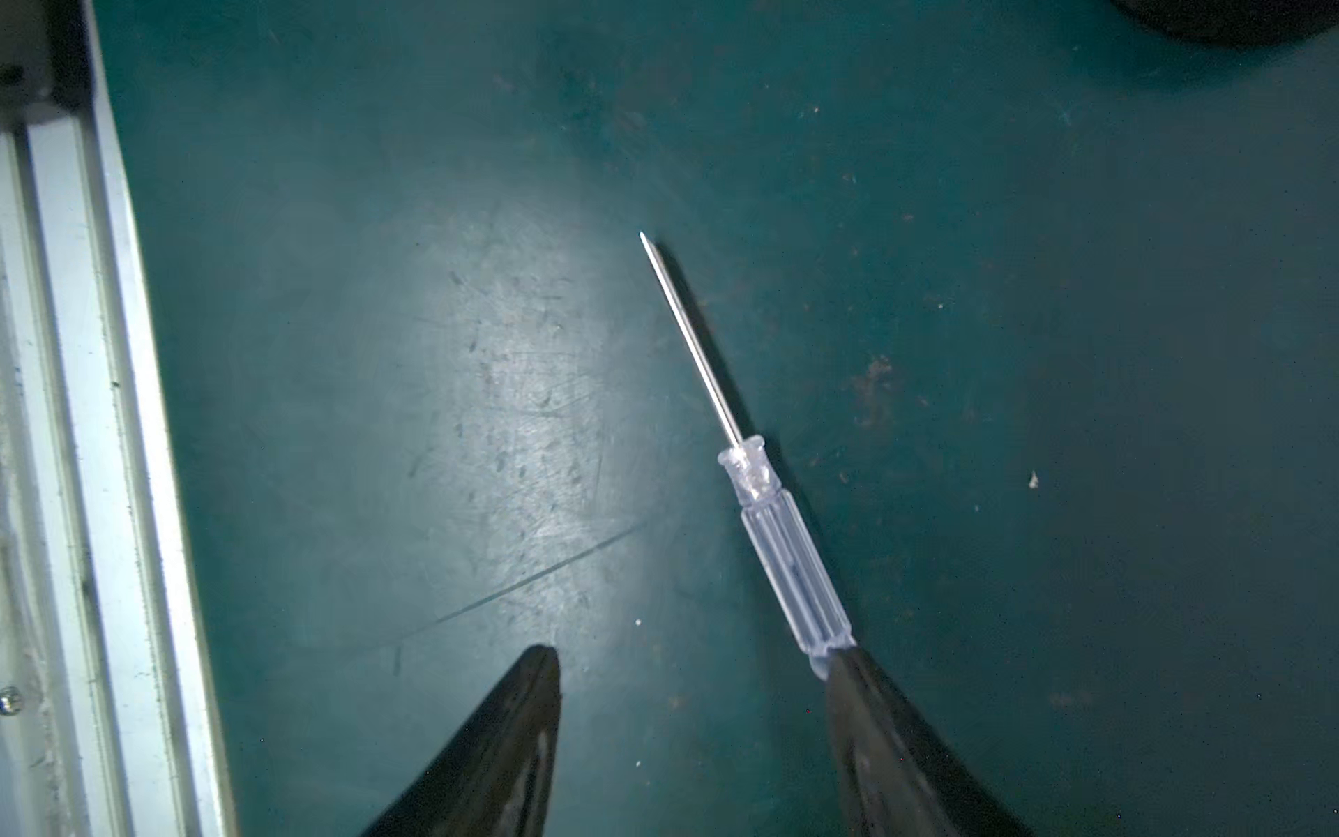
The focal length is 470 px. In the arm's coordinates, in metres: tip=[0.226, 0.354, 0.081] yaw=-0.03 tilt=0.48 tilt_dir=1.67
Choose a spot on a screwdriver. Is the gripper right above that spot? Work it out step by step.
Screwdriver: pixel (778, 533)
Spot straight below the gripper: (700, 569)
Error right in the image ~ 0.027 m
Error up in the image ~ 0.013 m
Image right, in the arm's axes = (cos(yaw), sin(yaw)) = (cos(-0.03), sin(-0.03)) = (1.000, -0.030)
Image up, in the arm's axes = (-sin(yaw), cos(yaw)) = (0.030, 1.000)
Move = error right * image right + error up * image up = 0.027 * (1.000, -0.030) + 0.013 * (0.030, 1.000) = (0.027, 0.012) m
Target = tip + move = (0.226, 0.354) + (0.027, 0.012) = (0.253, 0.366) m
Length of the move = sqrt(0.027**2 + 0.012**2) = 0.030 m
Lined up (within 0.02 m)? 0.030 >= 0.02, so no
